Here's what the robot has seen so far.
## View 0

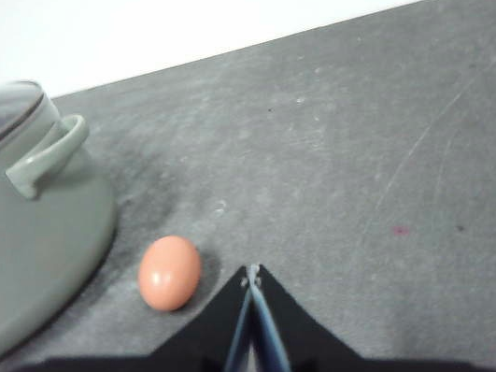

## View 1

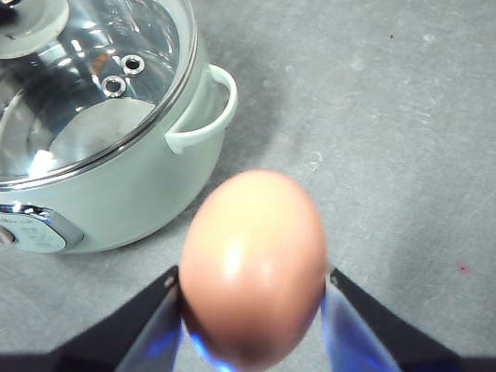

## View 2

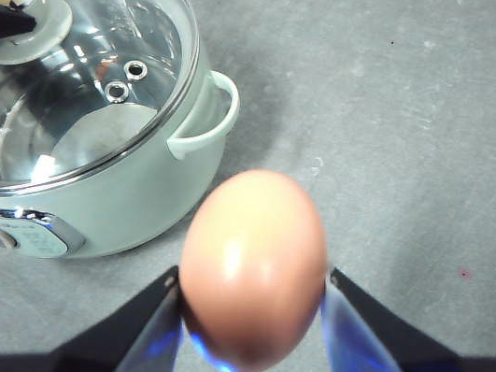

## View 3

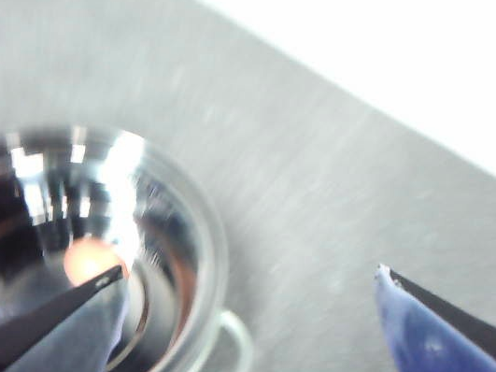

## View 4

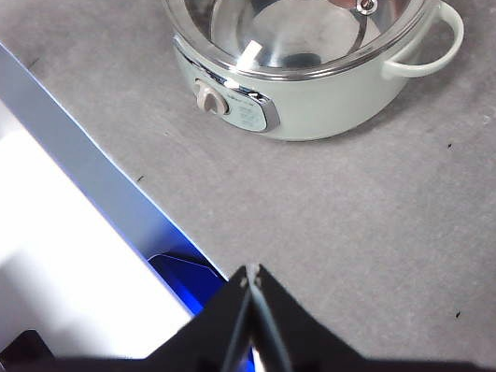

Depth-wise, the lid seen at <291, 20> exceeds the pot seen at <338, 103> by 9.5 cm.
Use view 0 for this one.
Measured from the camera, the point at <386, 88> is 46.5 cm away.
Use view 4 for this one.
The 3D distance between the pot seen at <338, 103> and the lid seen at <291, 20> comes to 14.6 cm.
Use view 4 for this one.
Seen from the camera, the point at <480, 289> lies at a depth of 38.5 cm.
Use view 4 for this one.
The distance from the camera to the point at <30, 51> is 54.3 cm.
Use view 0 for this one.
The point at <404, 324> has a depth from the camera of 23.3 cm.
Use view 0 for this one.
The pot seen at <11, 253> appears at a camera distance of 28.0 cm.
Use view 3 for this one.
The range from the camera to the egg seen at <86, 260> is 38.3 cm.
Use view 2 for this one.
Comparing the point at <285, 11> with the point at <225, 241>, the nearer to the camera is the point at <225, 241>.
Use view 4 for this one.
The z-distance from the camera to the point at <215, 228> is 44.0 cm.
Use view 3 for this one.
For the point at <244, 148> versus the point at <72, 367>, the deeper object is the point at <244, 148>.
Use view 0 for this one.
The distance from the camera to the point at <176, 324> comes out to 28.9 cm.
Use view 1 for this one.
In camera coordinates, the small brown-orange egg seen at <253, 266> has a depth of 10.2 cm.
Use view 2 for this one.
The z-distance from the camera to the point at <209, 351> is 10.8 cm.
